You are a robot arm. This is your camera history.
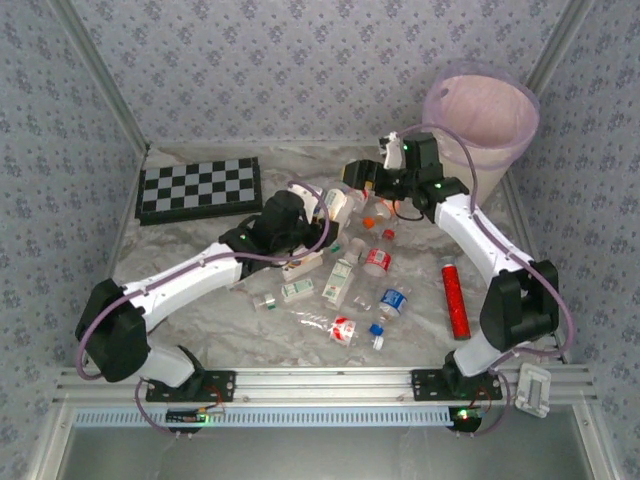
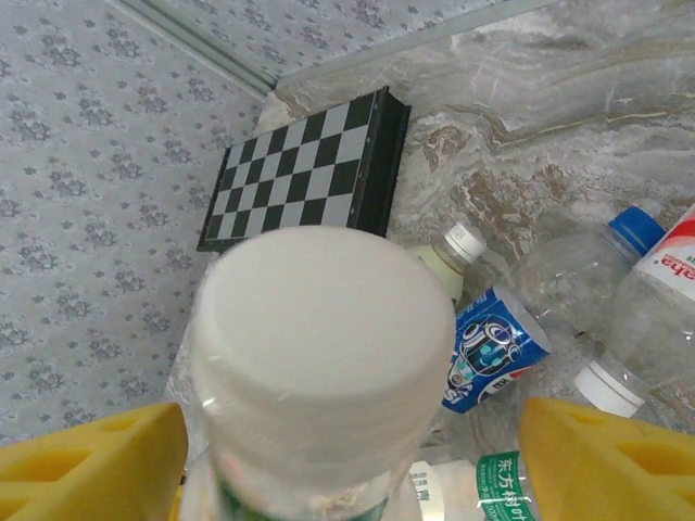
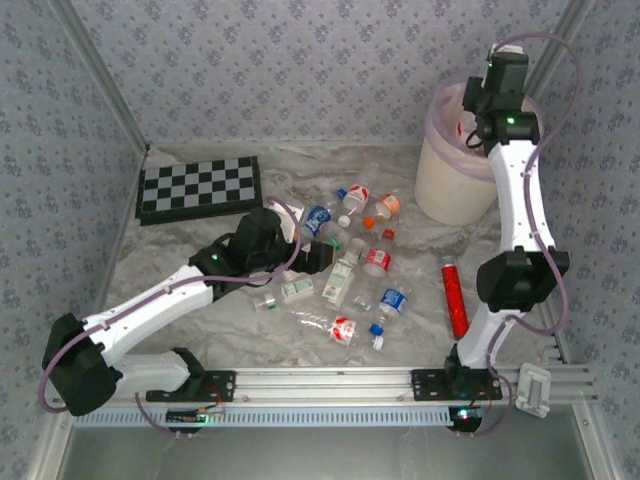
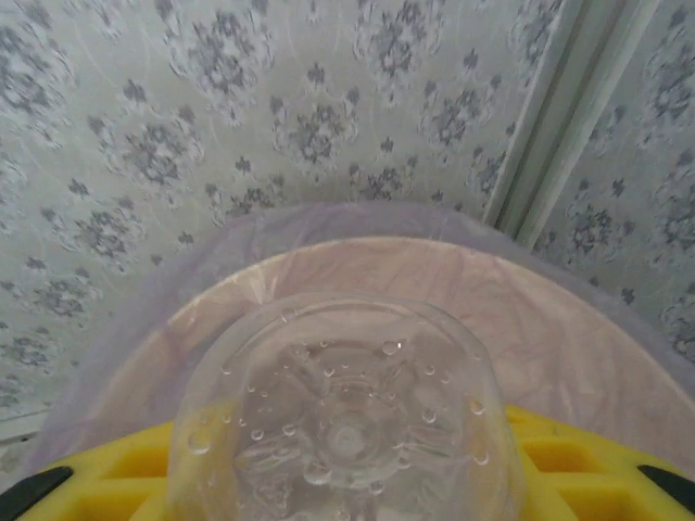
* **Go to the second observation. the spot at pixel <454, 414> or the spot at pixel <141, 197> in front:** the spot at pixel <454, 414>
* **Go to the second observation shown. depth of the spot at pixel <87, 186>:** 64 centimeters
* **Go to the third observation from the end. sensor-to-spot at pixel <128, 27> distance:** 64 centimeters
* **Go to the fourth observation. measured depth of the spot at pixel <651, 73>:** 28 centimeters
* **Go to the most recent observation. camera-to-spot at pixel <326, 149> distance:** 33 centimeters
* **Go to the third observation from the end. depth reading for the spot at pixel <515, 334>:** 26 centimeters
